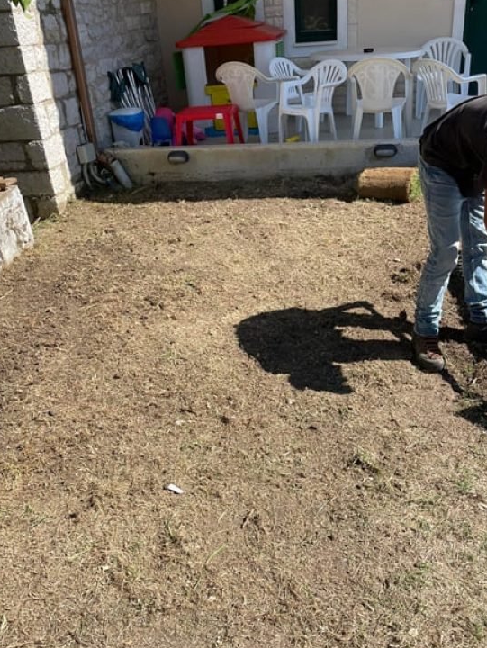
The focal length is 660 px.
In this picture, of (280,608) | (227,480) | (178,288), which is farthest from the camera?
(178,288)

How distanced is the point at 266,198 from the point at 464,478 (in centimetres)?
442

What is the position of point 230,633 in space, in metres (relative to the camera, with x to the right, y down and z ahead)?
(-0.05, 1.15, 2.44)

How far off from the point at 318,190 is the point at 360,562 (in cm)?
490

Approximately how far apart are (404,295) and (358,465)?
191 cm

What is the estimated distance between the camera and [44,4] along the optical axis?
6491 millimetres

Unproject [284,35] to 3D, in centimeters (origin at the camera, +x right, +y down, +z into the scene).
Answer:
(56, -390, 909)

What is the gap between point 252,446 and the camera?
337 centimetres

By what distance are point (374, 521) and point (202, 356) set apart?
5.55 feet

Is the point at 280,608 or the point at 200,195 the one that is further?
the point at 200,195

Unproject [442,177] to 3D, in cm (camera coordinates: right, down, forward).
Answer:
(104, -76, 347)

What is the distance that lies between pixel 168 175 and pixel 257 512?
5.38 meters

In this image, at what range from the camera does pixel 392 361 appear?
156 inches

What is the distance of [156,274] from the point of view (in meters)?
5.35

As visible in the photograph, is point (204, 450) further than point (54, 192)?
No

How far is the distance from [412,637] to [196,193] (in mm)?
5626

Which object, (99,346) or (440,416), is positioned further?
(99,346)

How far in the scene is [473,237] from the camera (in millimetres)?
3904

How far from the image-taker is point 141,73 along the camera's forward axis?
8.61 meters

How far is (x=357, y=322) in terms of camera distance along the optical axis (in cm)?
445

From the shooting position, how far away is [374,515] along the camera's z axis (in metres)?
2.90

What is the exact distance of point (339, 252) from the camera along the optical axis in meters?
5.53

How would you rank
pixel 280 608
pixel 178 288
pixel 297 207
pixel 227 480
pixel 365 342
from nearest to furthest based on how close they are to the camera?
pixel 280 608 → pixel 227 480 → pixel 365 342 → pixel 178 288 → pixel 297 207
